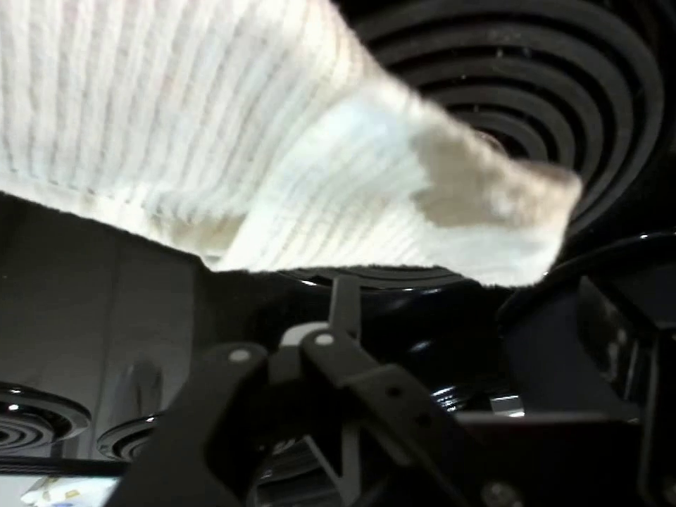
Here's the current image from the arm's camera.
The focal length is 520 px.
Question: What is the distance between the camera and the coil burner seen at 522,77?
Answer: 18.4 centimetres.

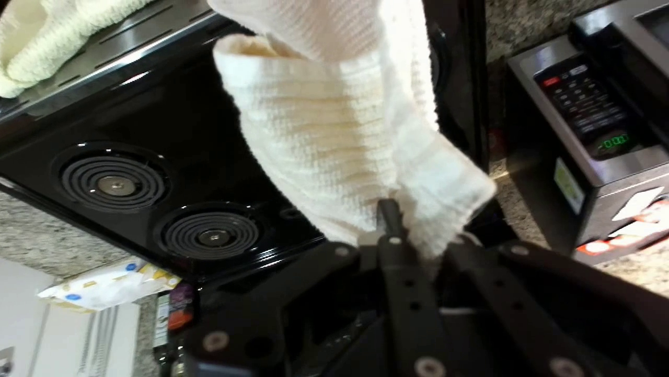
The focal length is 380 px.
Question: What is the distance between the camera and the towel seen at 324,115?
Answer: 15.8 centimetres.

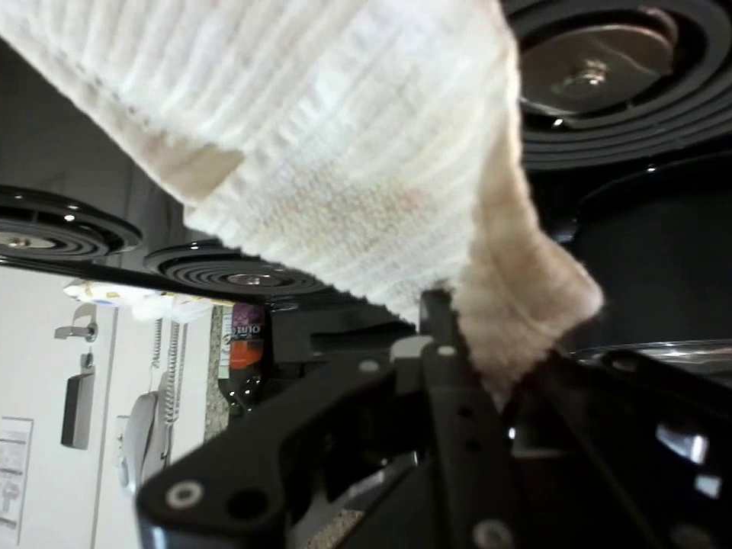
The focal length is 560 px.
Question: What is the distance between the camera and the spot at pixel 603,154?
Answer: 27.3 centimetres.

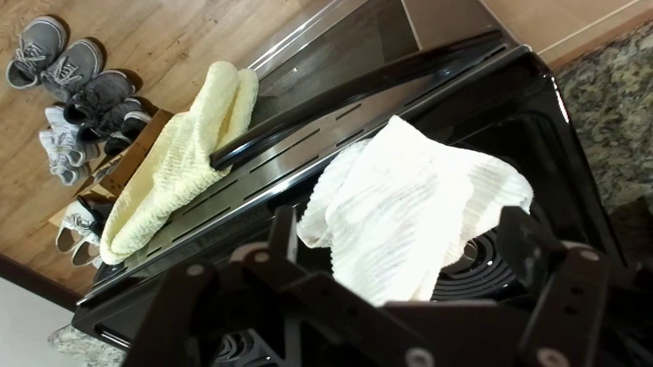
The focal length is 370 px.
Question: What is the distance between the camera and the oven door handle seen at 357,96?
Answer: 40.3 centimetres.

